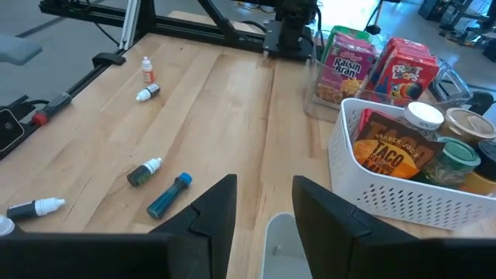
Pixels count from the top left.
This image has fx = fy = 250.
You're trying to reach the brown packet. Move left or right? Return JSON.
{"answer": "right"}
You're trying to reach the blue cap at (184, 177). Move left or right? Return JSON.
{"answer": "left"}
You're trying to reach the white cap at (422, 115). Move left or right? Return JSON.
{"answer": "right"}
What's the remaining forward stroke to the blue cap at (184, 177), in inches? Return JSON.
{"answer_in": 7.3}
